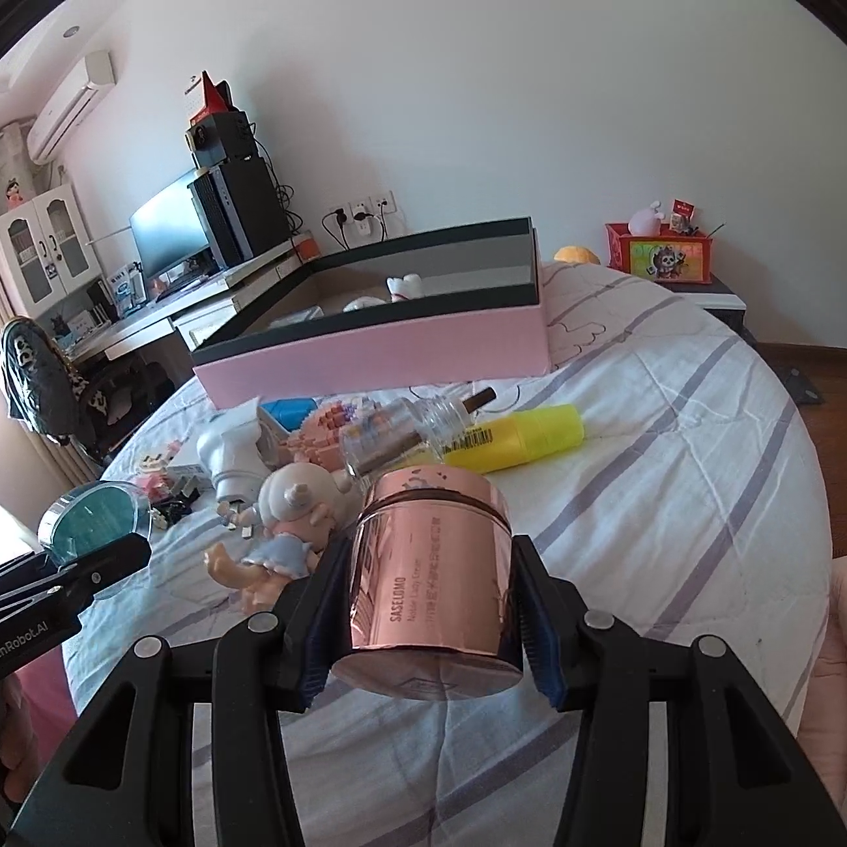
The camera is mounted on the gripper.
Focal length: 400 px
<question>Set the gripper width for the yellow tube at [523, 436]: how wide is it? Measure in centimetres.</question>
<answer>I'd estimate 2.3 centimetres.</answer>
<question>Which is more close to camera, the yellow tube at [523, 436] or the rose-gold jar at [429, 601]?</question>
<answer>The closer one is the rose-gold jar.</answer>
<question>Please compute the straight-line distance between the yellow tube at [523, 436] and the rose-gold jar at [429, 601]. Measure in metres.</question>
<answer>Somewhere around 0.114 metres.</answer>
